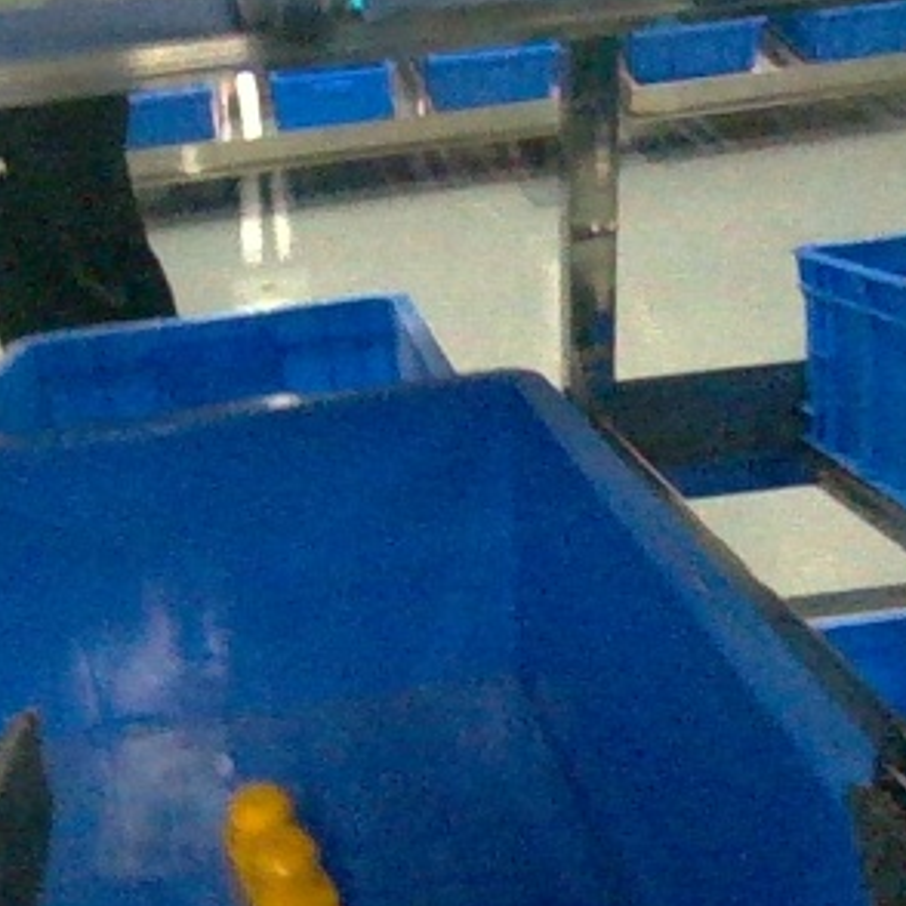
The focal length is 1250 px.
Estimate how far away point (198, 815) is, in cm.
58.5
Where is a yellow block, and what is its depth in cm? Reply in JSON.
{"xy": [285, 889], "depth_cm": 46.5}
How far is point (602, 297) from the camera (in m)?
0.964
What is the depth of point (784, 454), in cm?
103.6
